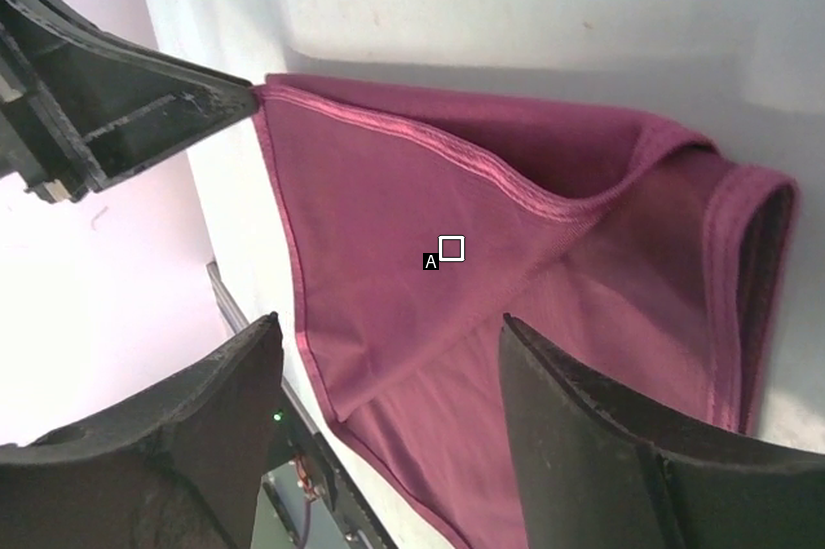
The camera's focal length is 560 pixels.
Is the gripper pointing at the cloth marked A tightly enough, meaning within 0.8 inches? No
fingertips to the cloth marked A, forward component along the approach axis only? Around 1.8 inches
